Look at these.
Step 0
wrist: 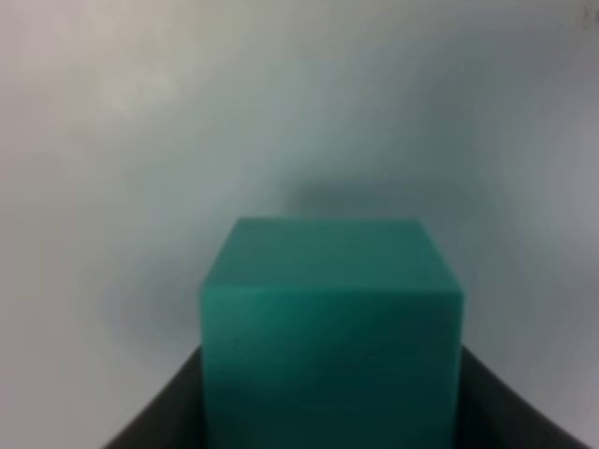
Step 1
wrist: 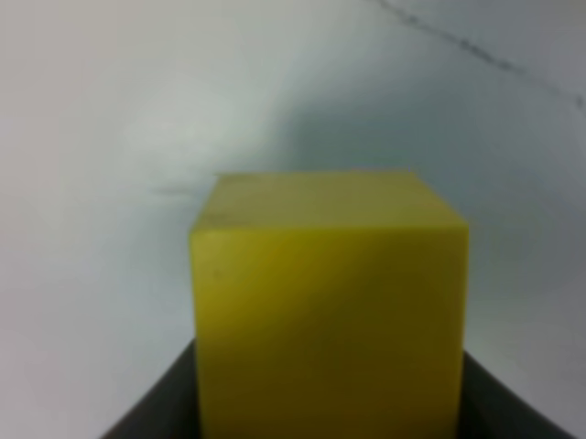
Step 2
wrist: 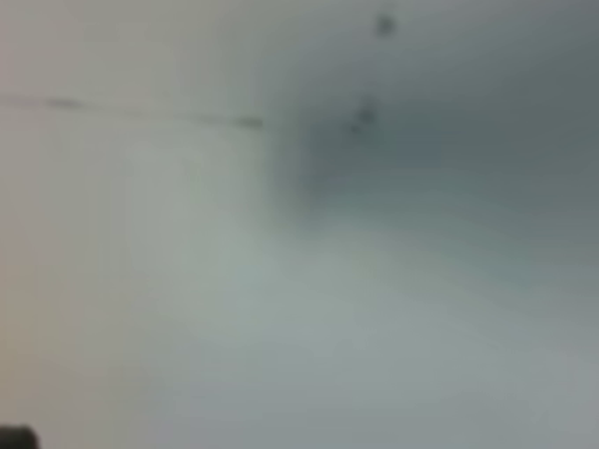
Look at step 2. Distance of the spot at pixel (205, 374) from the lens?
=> 22.8 centimeters
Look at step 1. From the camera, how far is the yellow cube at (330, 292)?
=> 8.6 centimeters
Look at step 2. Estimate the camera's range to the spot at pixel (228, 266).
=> 22.1 centimeters
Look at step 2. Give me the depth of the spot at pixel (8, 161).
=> 22.5 centimeters
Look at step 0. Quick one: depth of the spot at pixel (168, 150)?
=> 16.6 centimeters
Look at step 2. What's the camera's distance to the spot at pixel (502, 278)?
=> 21.0 centimeters
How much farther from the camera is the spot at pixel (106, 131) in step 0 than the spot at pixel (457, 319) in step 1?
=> 7.6 centimeters
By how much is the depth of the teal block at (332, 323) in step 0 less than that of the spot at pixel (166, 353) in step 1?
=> 8.4 centimeters
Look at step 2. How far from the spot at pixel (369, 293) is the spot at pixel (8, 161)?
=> 9.8 centimeters
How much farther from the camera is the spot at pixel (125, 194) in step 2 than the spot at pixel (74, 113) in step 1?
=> 5.4 centimeters
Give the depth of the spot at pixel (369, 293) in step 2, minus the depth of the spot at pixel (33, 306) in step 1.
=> 3.3 centimeters
